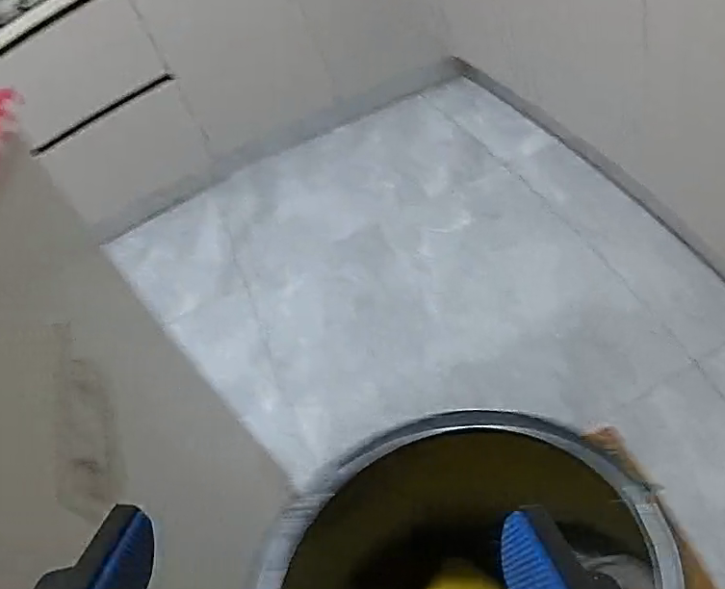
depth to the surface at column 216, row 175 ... 1.89 m.
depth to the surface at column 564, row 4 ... 1.17 m.
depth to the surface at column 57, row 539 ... 0.31 m.
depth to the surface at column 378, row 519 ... 0.38 m.
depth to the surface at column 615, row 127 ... 1.26 m.
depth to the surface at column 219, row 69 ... 1.66 m.
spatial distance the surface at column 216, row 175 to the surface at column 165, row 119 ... 0.27 m.
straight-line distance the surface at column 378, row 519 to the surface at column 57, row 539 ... 0.22 m.
